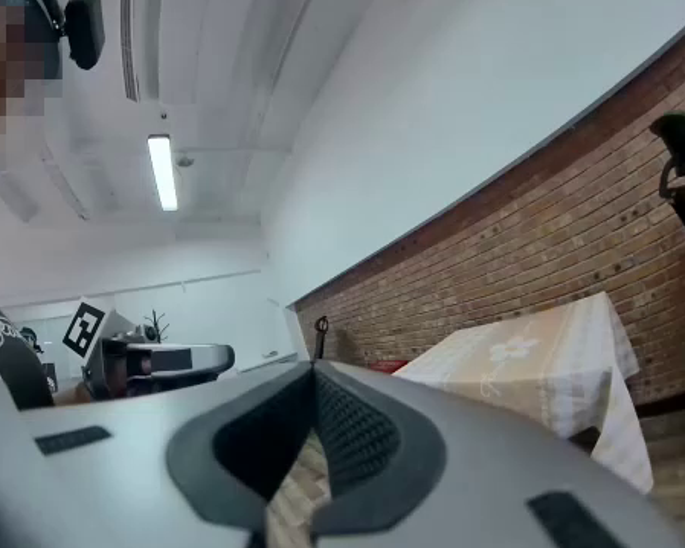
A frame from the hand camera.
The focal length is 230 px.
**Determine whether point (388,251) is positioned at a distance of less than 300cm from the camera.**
yep

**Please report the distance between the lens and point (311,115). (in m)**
2.103m

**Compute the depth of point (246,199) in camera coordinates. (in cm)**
331.9cm

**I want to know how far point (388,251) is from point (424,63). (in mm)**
1364mm

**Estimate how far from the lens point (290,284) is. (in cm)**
322.7cm

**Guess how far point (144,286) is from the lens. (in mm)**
2608mm

